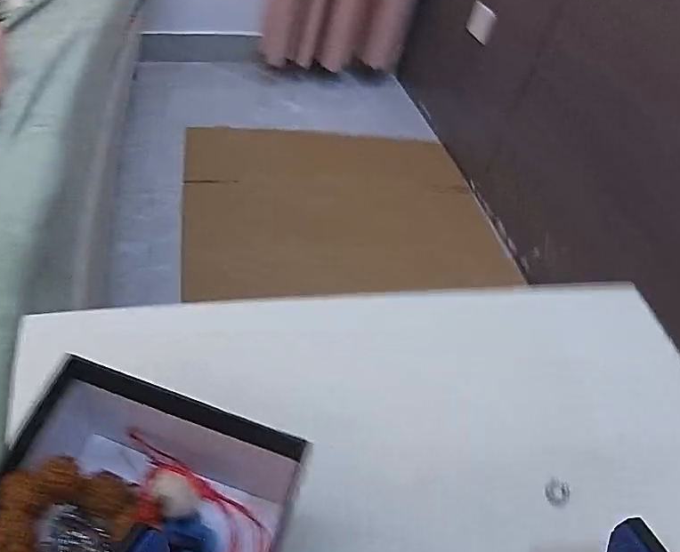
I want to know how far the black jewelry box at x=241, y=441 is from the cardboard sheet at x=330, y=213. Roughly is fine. 98 centimetres.
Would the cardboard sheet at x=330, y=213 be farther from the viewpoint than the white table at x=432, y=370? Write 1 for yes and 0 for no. 1
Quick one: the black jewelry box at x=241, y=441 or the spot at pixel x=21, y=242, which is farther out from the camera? The spot at pixel x=21, y=242.
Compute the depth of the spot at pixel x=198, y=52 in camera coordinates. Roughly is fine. 162 centimetres.
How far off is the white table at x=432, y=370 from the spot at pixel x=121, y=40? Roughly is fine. 87 centimetres.
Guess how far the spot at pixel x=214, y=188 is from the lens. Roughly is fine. 116 centimetres.
